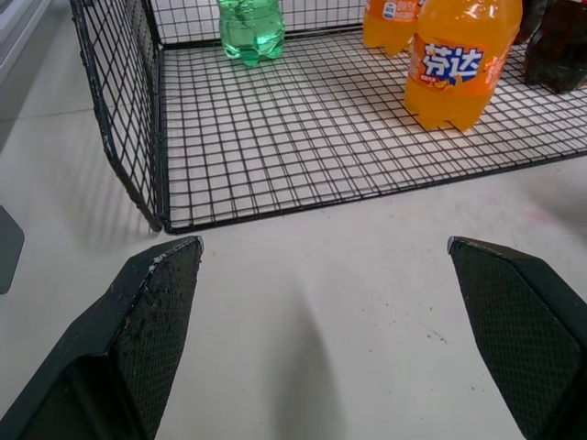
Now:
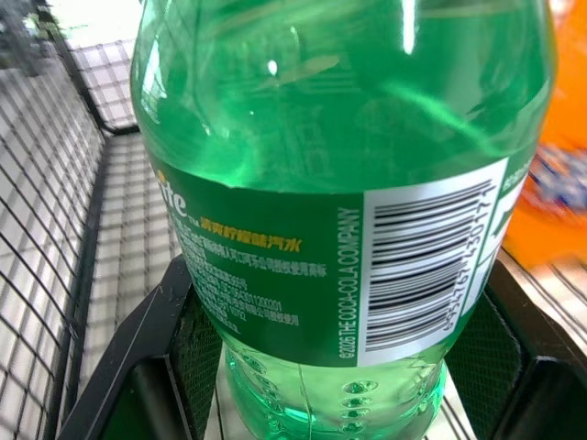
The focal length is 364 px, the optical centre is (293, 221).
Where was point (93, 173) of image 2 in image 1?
[152, 74]
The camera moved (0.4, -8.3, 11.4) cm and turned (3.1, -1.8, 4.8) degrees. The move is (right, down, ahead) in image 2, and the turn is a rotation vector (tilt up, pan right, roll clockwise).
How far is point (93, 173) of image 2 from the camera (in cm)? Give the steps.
In image 1: (152, 74)
Lens distortion: small
With the camera's turn undone = (152, 74) rotated by (-3.1, 1.8, -4.8) degrees = (157, 109)
Parallax in x = 157 - 93 = 64 px
Pixels from centre = 157 - 293 = -136 px
Depth = (focal length × move right - pixels from centre × move ahead) / parallax = (364 × 0.4 - (-136) × 11.4) / 64 = (145.6 - (-1550.4)) / 64 = 1696 / 64 = 26.5 cm
